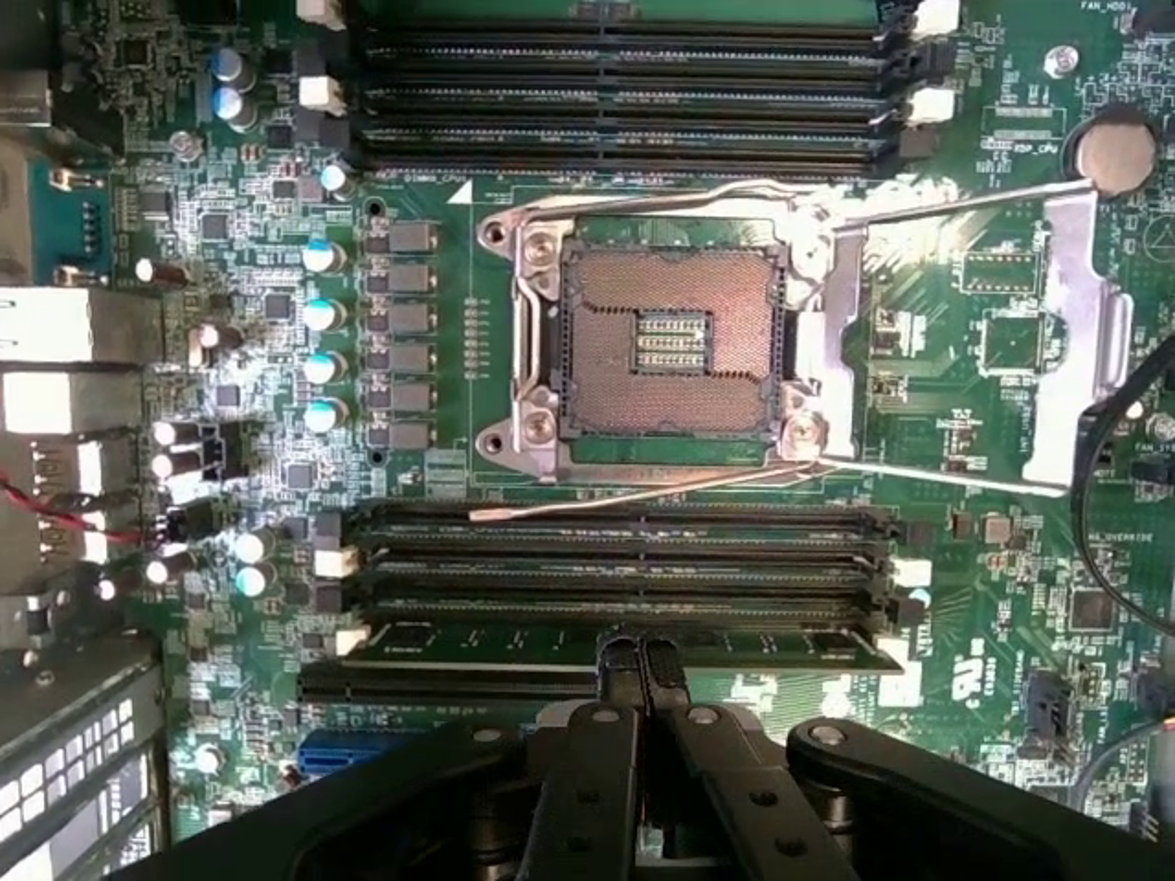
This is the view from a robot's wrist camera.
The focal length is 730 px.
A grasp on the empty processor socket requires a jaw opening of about 57 mm.
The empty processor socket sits 194 mm from the camera.
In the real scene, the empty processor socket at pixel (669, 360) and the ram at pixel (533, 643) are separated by 84 mm, point to point.
